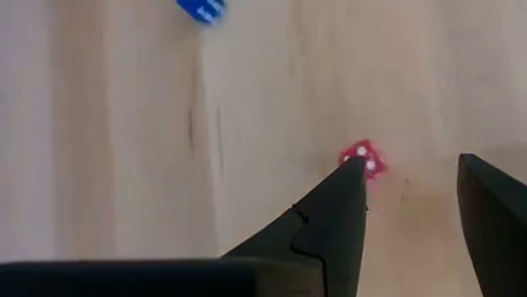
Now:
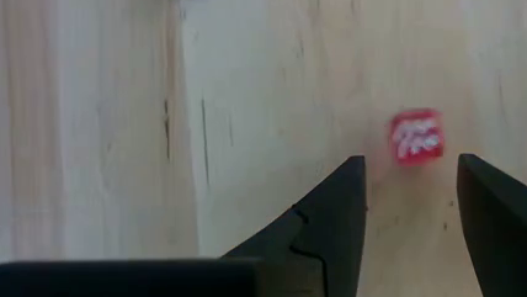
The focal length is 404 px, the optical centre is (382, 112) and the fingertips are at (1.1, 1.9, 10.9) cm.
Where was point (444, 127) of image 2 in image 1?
[402, 127]
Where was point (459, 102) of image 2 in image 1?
[414, 107]
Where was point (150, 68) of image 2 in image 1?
[178, 86]
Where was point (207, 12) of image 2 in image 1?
[221, 42]
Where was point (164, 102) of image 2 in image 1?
[189, 113]
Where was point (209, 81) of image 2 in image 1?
[224, 95]
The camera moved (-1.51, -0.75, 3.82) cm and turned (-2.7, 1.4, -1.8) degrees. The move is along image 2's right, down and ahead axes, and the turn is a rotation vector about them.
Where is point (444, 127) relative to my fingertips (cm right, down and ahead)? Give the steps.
In image 1: (402, 127)
Lens distortion: small
Without the rotation = (402, 127) rotated by (2.7, -1.4, 1.8) degrees = (392, 108)
Parallax in x = 392 - 444 = -52 px
Pixels from centre = 392 - 382 = 10 px
Depth = (focal length * move right - pixels from centre * move ahead) / parallax = (404 * (-1.51) - 10 * 3.82) / (-52) = (-610.04 - 38.2) / (-52) = -648.24 / (-52) = 12.5 cm
Right of the camera = (x - centre x) * depth / focal length = (444 - 382) * 12.5 / 404 = 1.9 cm
Down from the camera = (y - centre y) * depth / focal length = (127 - 112) * 12.5 / 404 = 0.5 cm
Offset = (right, down, depth) - fingertips = (1.9, 0.5, 12.5) - (1.1, 1.9, 10.9) = (0.8, -1.4, 1.6) cm
Between the fingers? no
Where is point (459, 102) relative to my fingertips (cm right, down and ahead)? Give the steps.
In image 1: (414, 107)
Lens distortion: small
Without the rotation = (414, 107) rotated by (2.7, -1.4, 1.8) degrees = (405, 89)
Parallax in x = 405 - 459 = -54 px
Pixels from centre = 405 - 382 = 23 px
Depth = (focal length * move right - pixels from centre * move ahead) / parallax = (404 * (-1.51) - 23 * 3.82) / (-54) = (-610.04 - 87.86) / (-54) = -697.9 / (-54) = 12.9 cm
Right of the camera = (x - centre x) * depth / focal length = (459 - 382) * 12.9 / 404 = 2.5 cm
Down from the camera = (y - centre y) * depth / focal length = (102 - 112) * 12.9 / 404 = -0.3 cm
Offset = (right, down, depth) - fingertips = (2.5, -0.3, 12.9) - (1.1, 1.9, 10.9) = (1.4, -2.2, 2.0) cm
Between the fingers? no
